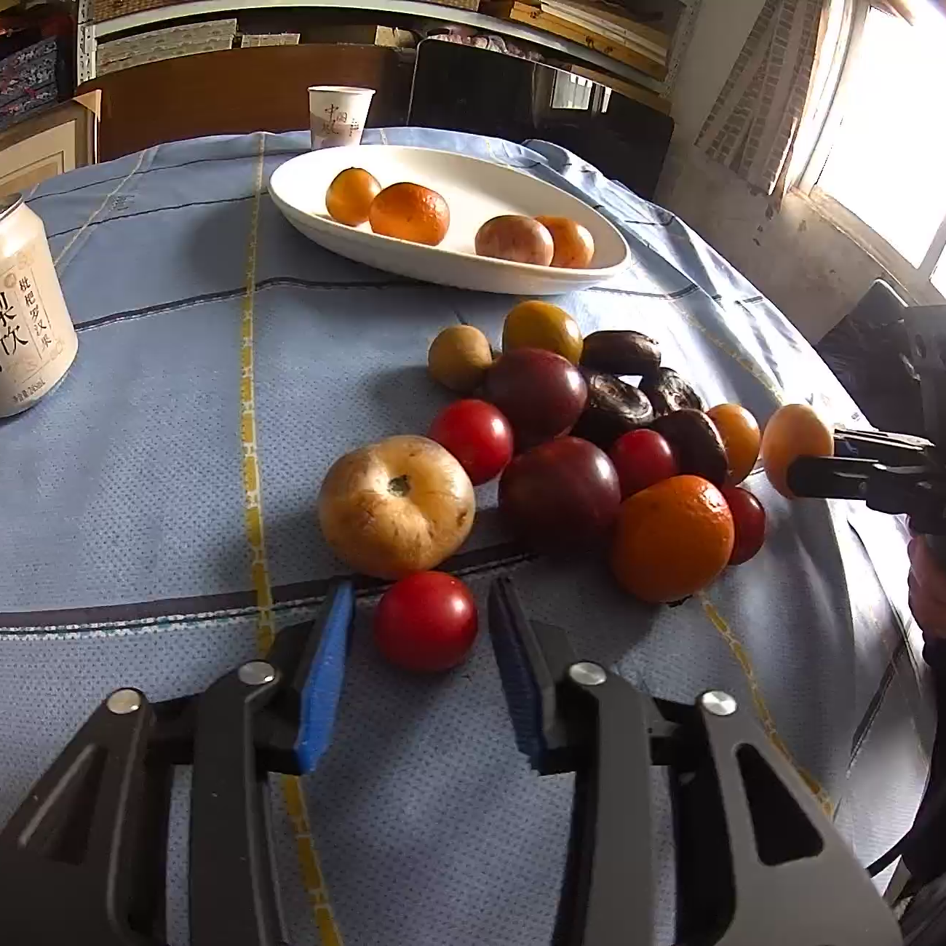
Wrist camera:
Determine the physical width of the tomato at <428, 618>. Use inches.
1.0 in
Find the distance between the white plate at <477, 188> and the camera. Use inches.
13.5 in
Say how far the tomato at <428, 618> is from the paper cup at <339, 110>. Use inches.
19.1 in
